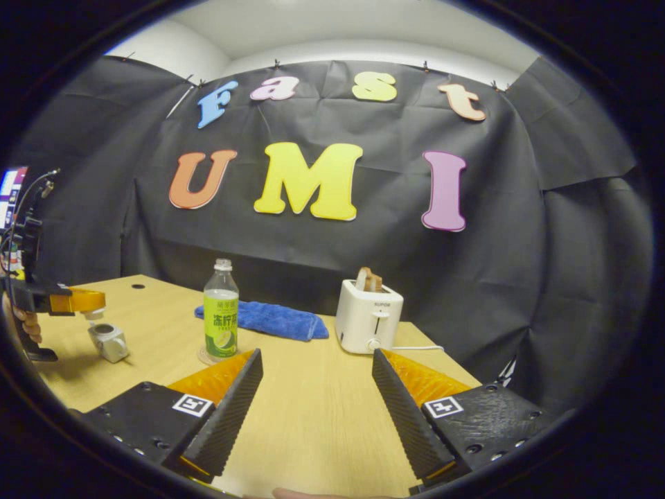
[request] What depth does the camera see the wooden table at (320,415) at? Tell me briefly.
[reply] 9.0 inches or so.
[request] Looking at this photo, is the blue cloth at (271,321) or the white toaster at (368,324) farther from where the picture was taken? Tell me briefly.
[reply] Looks like the blue cloth.
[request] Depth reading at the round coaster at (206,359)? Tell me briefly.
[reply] 12.3 inches, roughly.
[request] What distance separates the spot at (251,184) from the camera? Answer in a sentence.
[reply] The spot at (251,184) sits about 30.4 inches away.
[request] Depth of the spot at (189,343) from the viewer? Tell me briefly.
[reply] 13.8 inches, roughly.
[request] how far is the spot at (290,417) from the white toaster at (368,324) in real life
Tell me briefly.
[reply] About 11.2 inches.
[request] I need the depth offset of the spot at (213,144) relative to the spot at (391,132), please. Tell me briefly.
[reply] 4.7 inches farther.
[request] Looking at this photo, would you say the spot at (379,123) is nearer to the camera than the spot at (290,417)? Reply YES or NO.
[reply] NO
